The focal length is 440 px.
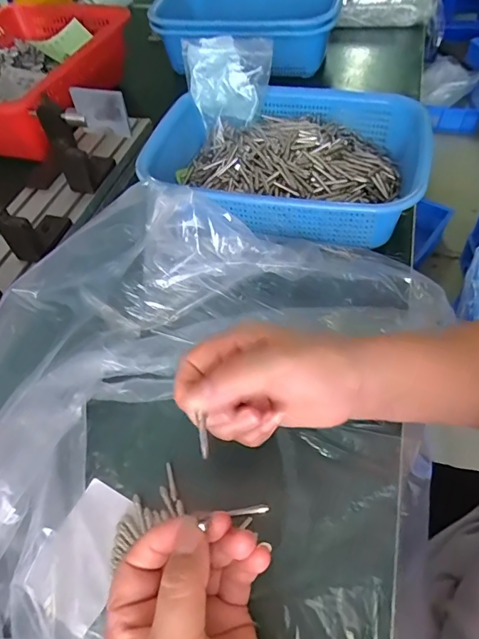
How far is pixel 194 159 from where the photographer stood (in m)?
0.535

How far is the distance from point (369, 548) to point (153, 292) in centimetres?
25.1

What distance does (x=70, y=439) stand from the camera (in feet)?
1.028

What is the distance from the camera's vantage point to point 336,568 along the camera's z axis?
0.266 meters

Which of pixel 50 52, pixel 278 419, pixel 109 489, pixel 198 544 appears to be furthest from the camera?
pixel 50 52

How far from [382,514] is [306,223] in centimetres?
26.0

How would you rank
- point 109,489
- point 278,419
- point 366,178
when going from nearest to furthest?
point 278,419
point 109,489
point 366,178

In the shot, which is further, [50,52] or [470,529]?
[50,52]

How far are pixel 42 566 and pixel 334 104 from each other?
52.3cm

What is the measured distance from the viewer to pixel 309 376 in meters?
0.251

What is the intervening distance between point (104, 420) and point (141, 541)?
0.131 m

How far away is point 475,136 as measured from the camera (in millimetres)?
2039

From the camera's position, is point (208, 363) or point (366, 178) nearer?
point (208, 363)

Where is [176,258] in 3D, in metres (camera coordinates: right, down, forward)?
(-0.054, -0.052, 0.378)

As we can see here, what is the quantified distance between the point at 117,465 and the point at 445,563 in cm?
29.7

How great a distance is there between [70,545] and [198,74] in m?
0.479

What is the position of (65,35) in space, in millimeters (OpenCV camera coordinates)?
(-264, -431, 666)

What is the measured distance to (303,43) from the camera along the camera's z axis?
2.067 feet

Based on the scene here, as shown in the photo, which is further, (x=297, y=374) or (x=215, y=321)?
(x=215, y=321)

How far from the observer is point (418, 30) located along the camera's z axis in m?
0.786

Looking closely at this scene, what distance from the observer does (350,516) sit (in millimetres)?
282

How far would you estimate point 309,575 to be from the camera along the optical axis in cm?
26.6

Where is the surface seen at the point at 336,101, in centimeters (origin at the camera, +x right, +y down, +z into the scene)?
(11.3, -25.3, 50.6)
